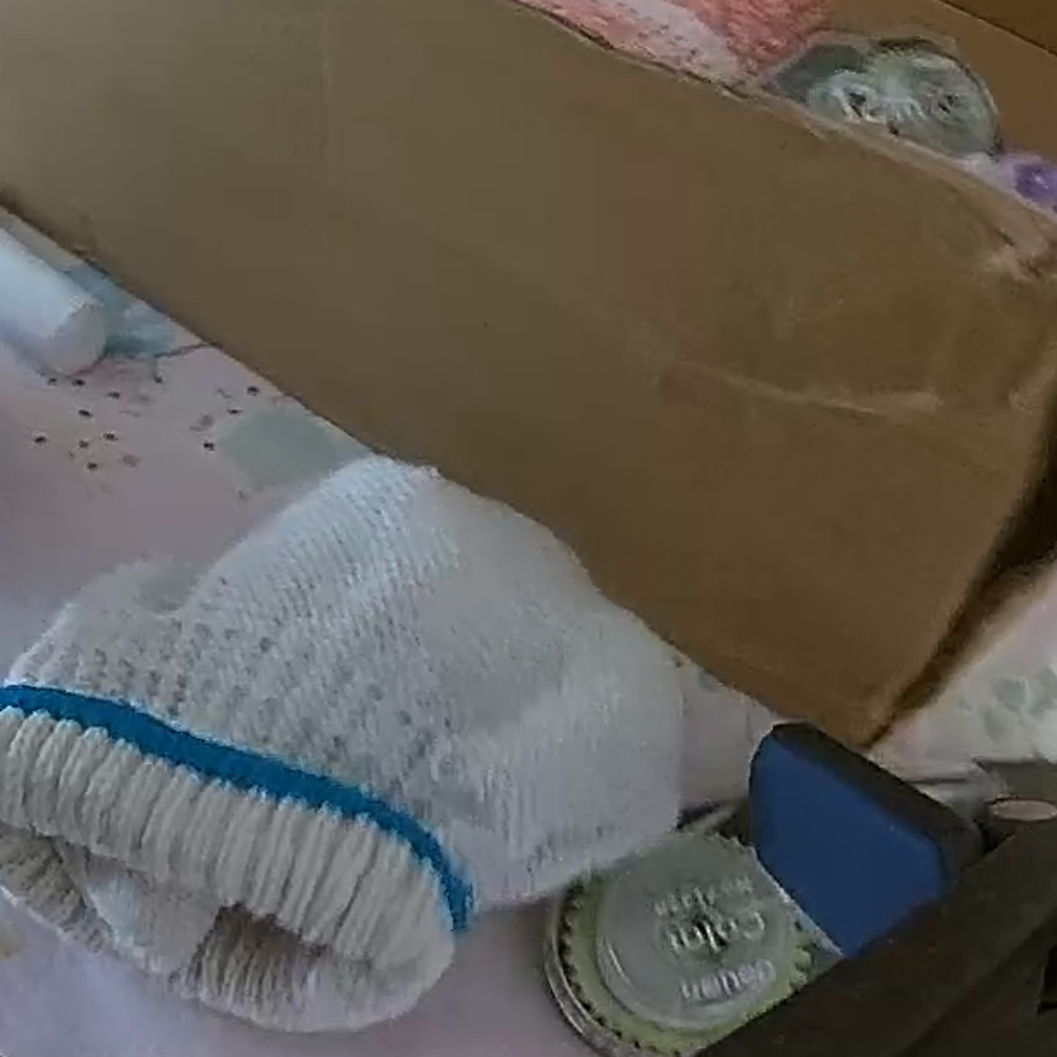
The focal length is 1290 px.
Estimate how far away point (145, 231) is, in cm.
22.5
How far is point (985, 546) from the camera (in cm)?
13.3
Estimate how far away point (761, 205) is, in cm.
12.1
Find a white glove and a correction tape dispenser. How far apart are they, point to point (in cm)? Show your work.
White glove: pixel (317, 729), depth ≈ 14.0 cm
Correction tape dispenser: pixel (687, 947), depth ≈ 15.8 cm
Offset in the image plane ≈ 6.1 cm
Depth offset = 15.8 − 14.0 = 1.8 cm
Straight-line distance = √(offset in the image plane² + depth offset²) = √(6.1² + 1.8²) = 6.4 cm
